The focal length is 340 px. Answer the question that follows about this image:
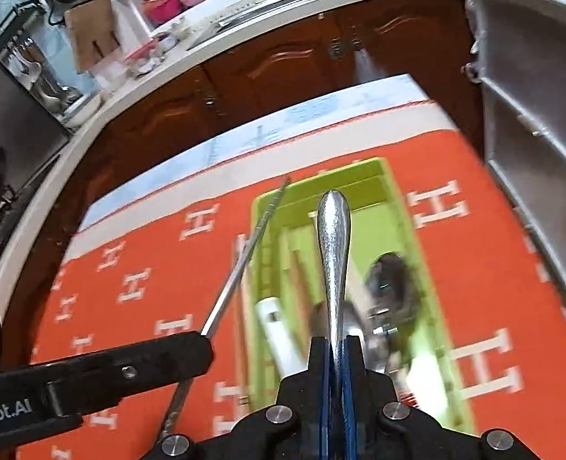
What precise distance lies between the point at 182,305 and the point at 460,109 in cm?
97.5

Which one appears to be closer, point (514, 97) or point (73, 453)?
point (73, 453)

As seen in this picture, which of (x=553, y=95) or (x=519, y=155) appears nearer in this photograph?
(x=553, y=95)

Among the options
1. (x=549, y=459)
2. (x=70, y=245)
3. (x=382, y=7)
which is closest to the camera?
(x=549, y=459)

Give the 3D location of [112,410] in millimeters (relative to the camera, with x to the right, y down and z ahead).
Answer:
(-184, 176, 274)

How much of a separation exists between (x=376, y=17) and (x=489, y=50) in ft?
1.017

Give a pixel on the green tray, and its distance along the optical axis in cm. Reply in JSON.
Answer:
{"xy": [373, 221], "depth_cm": 28.6}

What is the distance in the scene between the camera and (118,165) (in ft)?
3.067

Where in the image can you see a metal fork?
(334, 241)

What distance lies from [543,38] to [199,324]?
2.504 feet

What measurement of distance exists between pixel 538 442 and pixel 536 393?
0.108 feet

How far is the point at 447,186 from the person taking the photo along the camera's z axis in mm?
280

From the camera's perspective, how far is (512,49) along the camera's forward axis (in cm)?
55.7

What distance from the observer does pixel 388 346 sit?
0.625 ft

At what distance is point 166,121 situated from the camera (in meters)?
0.916

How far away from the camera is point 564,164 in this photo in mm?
520

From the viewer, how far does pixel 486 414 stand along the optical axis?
151 mm

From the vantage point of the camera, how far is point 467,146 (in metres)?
0.307

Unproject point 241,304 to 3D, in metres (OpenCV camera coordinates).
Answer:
(-0.037, 0.065, 0.288)
